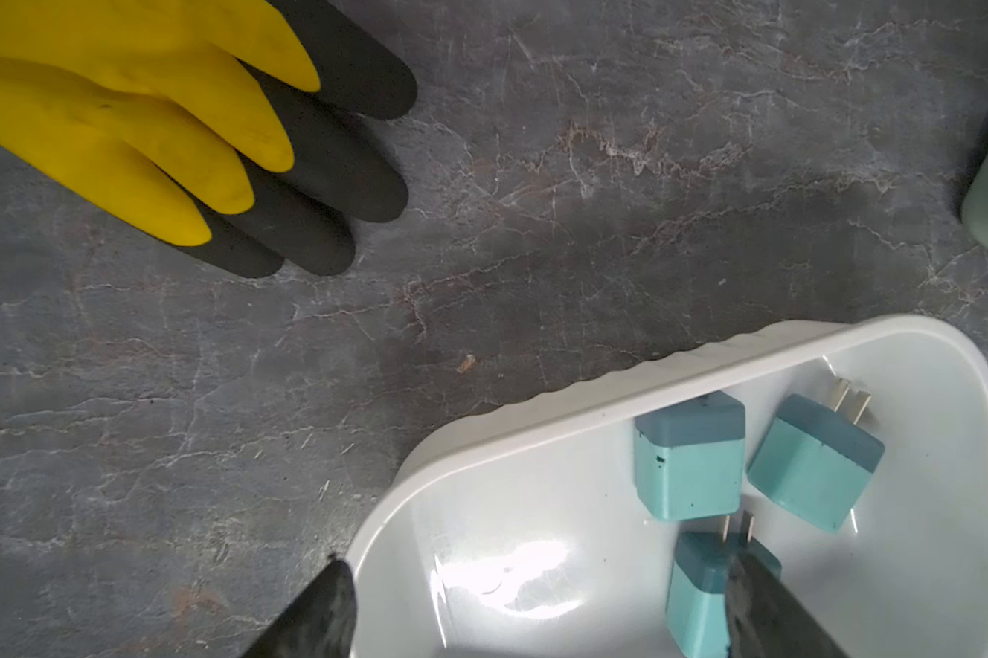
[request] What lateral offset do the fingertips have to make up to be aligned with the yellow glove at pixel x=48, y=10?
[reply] Looks like 0.144 m left.
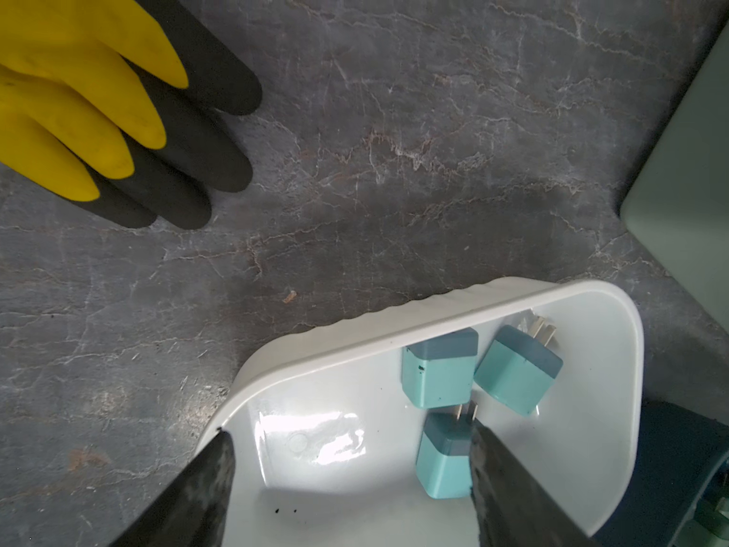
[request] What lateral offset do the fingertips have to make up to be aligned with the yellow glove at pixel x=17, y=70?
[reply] Looks like 0.129 m left.
